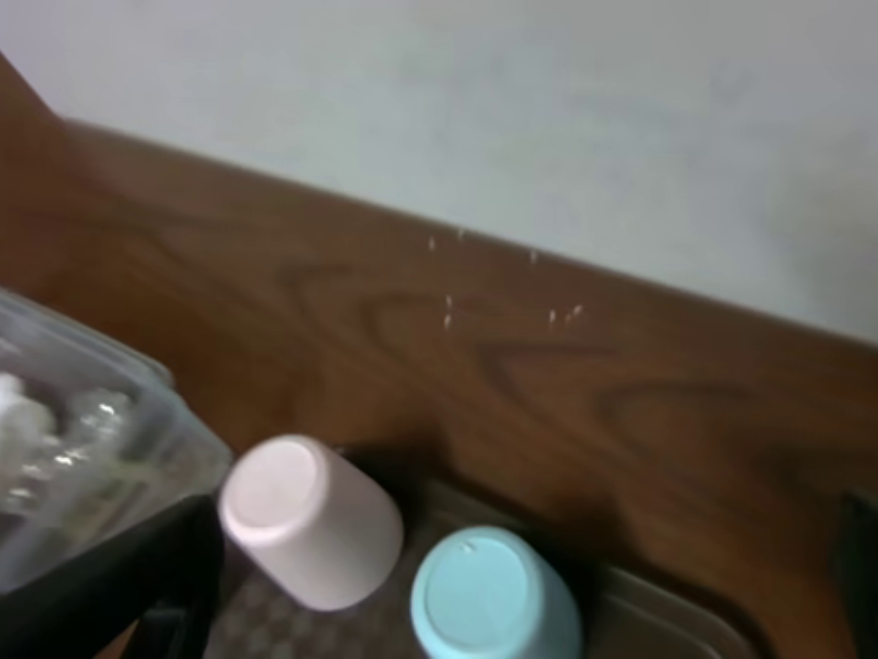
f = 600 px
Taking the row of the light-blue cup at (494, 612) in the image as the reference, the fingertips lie above it.
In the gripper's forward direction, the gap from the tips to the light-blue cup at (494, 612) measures 0.097 metres.
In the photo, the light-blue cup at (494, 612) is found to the left of the gripper.
